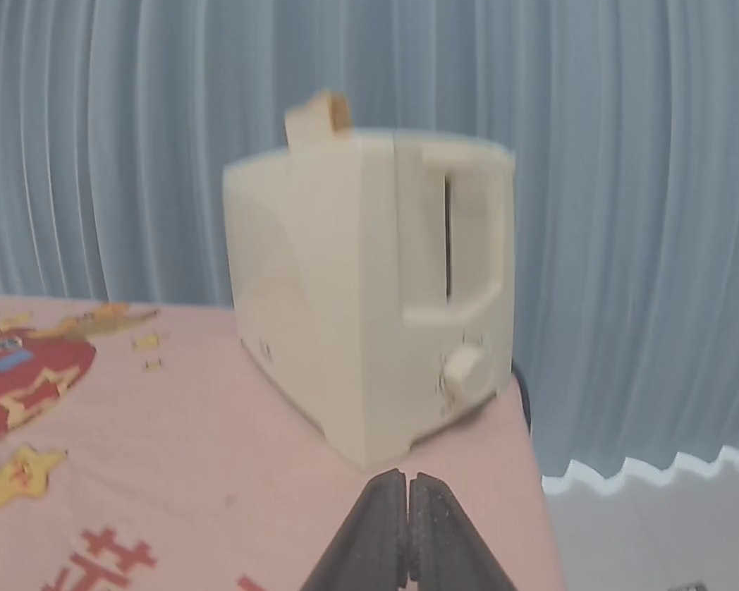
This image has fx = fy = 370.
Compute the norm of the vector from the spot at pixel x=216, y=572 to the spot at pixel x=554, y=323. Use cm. 92.1 centimeters.
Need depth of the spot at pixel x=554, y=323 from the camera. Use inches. 34.3 inches.
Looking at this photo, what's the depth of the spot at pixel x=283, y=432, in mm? 217 millimeters.
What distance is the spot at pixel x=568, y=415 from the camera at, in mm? 936 millimeters.
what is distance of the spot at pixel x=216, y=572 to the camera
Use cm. 12.7 centimeters.
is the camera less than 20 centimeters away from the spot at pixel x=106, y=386 No.
